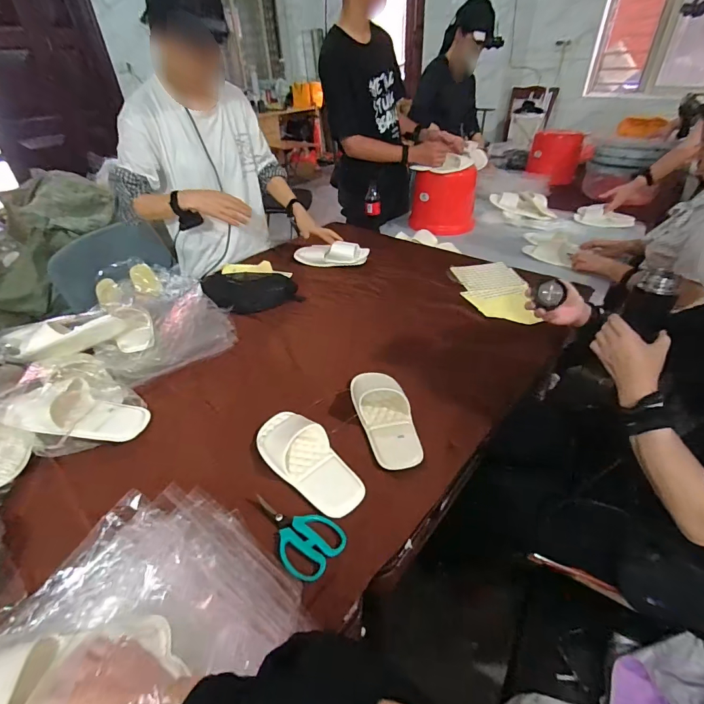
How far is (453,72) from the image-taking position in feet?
6.509

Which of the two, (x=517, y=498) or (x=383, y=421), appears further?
(x=517, y=498)

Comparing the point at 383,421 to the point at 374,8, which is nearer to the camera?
the point at 383,421

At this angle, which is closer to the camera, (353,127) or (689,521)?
(689,521)

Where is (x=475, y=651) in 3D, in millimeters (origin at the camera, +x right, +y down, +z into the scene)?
(237, 575, 747)

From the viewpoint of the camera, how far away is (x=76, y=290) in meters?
1.507

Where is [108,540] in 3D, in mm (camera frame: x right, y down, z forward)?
(-323, 251, 516)

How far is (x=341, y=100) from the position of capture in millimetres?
1521

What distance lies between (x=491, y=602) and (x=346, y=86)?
1.715m

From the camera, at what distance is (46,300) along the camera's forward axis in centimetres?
176.6

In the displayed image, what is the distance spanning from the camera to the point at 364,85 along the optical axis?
1499mm

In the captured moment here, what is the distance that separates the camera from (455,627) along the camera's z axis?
2.550ft

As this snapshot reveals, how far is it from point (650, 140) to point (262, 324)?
224.2cm

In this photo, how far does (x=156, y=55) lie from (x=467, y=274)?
98.8 cm

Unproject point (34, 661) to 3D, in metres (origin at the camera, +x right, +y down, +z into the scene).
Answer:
(-0.325, 0.317, 0.398)

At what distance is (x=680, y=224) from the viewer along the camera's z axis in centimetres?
119.0

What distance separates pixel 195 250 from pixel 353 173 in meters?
0.799

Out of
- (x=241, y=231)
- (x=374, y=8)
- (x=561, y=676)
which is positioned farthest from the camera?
(x=374, y=8)

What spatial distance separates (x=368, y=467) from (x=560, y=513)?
17.73 inches

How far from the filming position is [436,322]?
39.14 inches

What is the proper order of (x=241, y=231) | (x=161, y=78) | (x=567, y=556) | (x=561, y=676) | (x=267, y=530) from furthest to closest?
(x=241, y=231)
(x=161, y=78)
(x=567, y=556)
(x=561, y=676)
(x=267, y=530)

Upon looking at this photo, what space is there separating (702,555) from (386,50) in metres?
1.896

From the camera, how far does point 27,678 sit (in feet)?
1.260
